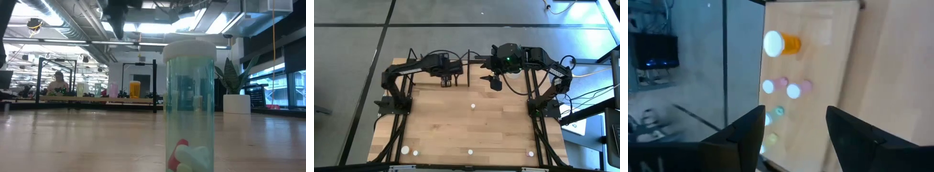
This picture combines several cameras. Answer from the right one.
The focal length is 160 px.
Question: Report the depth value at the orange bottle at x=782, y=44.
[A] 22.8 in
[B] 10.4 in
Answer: B

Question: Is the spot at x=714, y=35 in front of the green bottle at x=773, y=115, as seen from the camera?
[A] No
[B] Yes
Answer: A

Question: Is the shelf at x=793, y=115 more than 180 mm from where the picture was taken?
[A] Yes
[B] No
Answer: A

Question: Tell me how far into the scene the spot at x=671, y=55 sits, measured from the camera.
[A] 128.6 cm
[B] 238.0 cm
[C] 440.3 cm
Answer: B

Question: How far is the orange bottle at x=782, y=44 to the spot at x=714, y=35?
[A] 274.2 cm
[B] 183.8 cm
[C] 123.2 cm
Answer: B

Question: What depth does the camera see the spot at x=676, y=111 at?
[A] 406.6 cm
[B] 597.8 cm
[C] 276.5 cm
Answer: C

